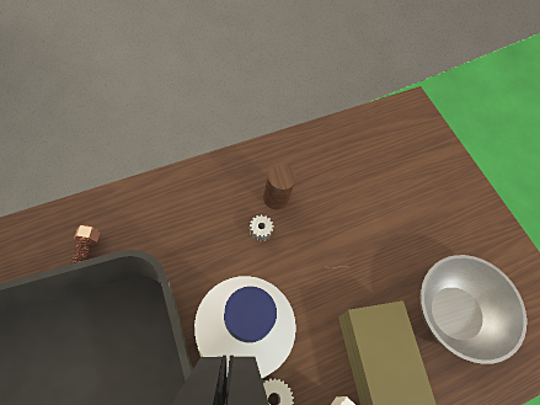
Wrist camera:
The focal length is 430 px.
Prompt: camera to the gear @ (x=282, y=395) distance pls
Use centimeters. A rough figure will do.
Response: 35 cm.

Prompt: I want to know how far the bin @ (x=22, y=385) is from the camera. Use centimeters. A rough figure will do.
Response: 33 cm.

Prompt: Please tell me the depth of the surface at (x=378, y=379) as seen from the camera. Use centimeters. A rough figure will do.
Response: 34 cm.

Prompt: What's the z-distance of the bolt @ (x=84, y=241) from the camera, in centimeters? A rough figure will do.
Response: 38 cm.

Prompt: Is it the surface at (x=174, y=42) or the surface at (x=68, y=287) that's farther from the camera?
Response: The surface at (x=174, y=42).

